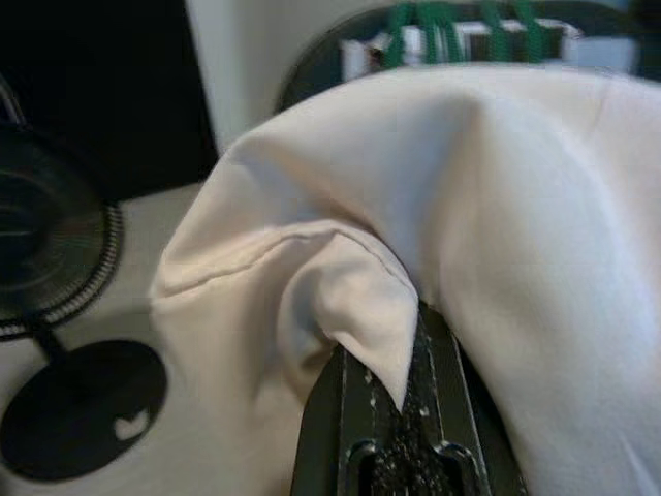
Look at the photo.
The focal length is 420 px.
1. is the camera less than 3.4 centimeters away from the spot at pixel (x=551, y=208)
a) Yes
b) No
b
2. Under 10 centimeters from the camera, the spot at pixel (x=377, y=267)?
a) No
b) Yes
b
3. How far from the camera would you say the spot at pixel (x=491, y=303) is?
a) 3 centimeters
b) 2 centimeters
c) 4 centimeters
d) 7 centimeters
d
4. Tell me if the spot at pixel (x=561, y=106) is nearer to the camera than 10 centimeters.
a) Yes
b) No
a
5. 12 centimeters — is the spot at pixel (x=545, y=411) closer than that to the camera?
a) No
b) Yes
b
